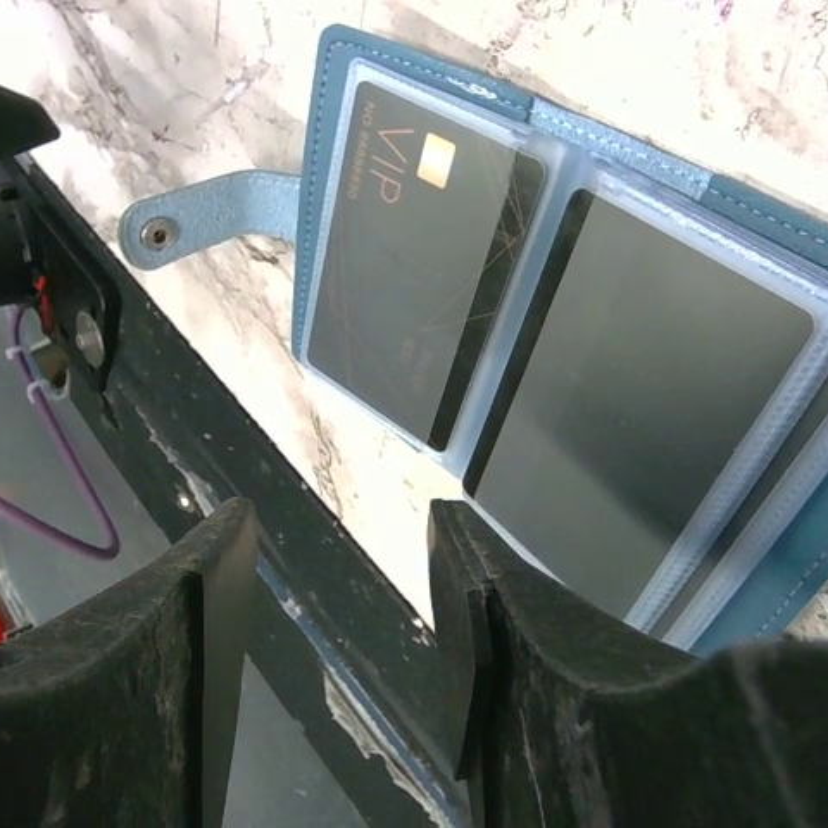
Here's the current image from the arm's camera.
gripper lateral delta to the black VIP card @ (435,197): 21mm right
end effector to the black VIP card @ (435,197) axial: 73mm
